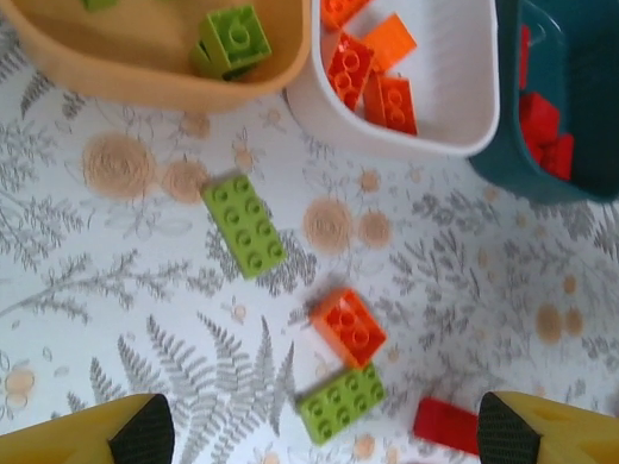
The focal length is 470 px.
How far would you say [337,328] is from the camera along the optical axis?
0.31 meters

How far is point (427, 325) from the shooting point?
37.3 centimetres

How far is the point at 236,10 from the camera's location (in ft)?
0.91

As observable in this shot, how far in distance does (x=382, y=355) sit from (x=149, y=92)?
0.24 meters

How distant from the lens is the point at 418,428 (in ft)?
1.12

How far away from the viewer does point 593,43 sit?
19.14 inches

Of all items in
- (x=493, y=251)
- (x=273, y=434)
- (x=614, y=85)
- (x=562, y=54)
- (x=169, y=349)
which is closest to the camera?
(x=169, y=349)

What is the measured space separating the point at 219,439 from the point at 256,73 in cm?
23.0

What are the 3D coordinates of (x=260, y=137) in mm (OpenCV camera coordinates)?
(-34, -66, 327)

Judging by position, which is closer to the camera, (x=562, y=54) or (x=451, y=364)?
(x=451, y=364)

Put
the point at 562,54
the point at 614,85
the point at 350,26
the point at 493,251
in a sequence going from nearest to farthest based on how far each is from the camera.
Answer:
the point at 350,26, the point at 493,251, the point at 614,85, the point at 562,54

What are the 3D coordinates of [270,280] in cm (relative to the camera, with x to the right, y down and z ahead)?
(-2.6, 3.3, 31.4)

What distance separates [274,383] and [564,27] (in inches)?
19.19

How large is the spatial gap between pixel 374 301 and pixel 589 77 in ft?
1.15

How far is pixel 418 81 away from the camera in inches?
15.94

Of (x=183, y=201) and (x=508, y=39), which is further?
(x=508, y=39)

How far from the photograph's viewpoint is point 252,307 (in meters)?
0.30

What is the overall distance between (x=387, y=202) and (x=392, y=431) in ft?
0.58

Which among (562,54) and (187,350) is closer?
(187,350)

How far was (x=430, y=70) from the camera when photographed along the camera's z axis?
411 mm

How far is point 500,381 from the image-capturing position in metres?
0.40

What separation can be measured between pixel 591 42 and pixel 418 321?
0.37 metres

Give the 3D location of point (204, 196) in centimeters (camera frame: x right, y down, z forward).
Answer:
(-6.7, -2.2, 29.5)
